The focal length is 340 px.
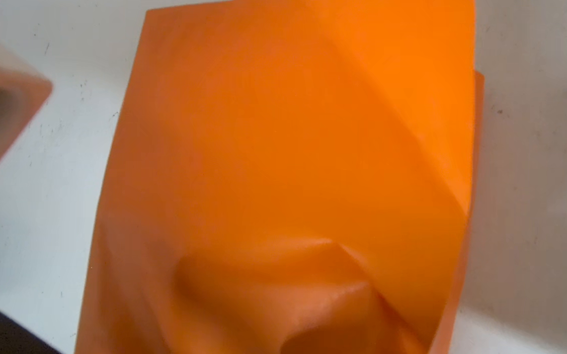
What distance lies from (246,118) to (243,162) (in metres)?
0.013

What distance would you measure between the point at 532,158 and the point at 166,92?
0.480ft

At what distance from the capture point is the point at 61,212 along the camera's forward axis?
1.087 feet

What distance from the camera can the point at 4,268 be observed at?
38.3 centimetres

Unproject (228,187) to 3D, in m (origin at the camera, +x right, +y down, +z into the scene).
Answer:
(-0.016, 0.004, 0.114)

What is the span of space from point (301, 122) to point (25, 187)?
0.377 meters

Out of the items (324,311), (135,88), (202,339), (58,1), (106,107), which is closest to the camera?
(324,311)

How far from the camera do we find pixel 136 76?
0.486 ft

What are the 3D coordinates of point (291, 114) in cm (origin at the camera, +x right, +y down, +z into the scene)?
(0.3, -1.7, 10.3)

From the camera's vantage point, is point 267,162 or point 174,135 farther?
point 174,135

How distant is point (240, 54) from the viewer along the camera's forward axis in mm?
116

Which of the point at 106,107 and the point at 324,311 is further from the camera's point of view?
the point at 106,107

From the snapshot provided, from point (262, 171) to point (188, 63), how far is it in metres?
0.050

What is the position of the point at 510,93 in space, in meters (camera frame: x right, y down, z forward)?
(0.098, -0.034, 0.133)

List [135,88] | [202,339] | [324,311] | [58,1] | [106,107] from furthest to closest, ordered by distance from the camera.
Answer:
[58,1], [106,107], [135,88], [202,339], [324,311]

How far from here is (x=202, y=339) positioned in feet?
0.386

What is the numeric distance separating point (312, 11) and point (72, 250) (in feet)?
0.959

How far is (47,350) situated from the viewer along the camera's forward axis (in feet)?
0.363

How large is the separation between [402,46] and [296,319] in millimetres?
78

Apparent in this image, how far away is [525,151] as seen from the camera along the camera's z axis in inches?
5.01

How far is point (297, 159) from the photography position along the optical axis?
0.328 feet

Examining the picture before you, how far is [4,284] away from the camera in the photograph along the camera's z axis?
37.7cm

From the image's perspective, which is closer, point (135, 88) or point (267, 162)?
point (267, 162)
